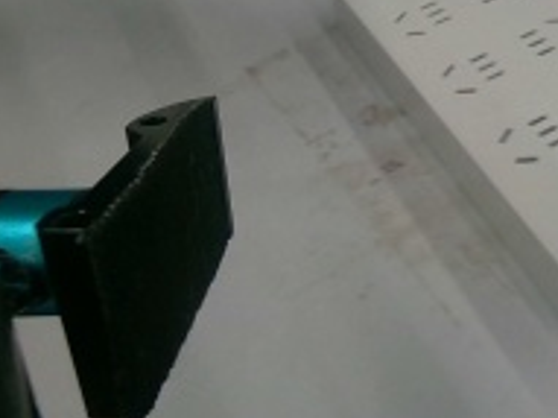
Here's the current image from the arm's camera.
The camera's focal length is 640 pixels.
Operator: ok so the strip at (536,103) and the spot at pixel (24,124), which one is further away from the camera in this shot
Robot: The spot at pixel (24,124)
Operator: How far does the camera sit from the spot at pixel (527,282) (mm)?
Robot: 221 mm
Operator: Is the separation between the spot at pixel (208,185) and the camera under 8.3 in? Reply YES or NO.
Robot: YES
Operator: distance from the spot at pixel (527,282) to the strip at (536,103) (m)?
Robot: 0.068 m
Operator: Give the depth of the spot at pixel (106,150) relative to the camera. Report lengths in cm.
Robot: 31.9 cm
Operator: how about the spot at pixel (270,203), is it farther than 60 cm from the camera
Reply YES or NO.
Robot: NO
